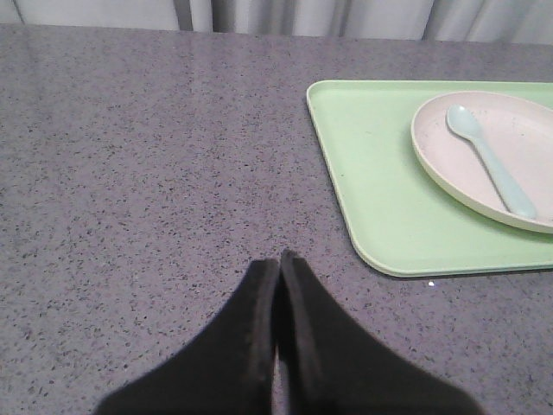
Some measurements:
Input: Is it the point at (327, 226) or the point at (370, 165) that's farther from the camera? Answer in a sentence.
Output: Of the point at (327, 226) and the point at (370, 165), the more distant from the viewpoint is the point at (370, 165).
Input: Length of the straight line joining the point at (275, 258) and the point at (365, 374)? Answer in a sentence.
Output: The straight-line distance between the point at (275, 258) and the point at (365, 374) is 26.7 cm.
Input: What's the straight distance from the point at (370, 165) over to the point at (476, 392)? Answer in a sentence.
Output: Between the point at (370, 165) and the point at (476, 392), the distance is 21.0 cm.
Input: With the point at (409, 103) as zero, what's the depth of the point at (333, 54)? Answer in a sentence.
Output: In this image, the point at (333, 54) is behind the point at (409, 103) by roughly 7.5 cm.
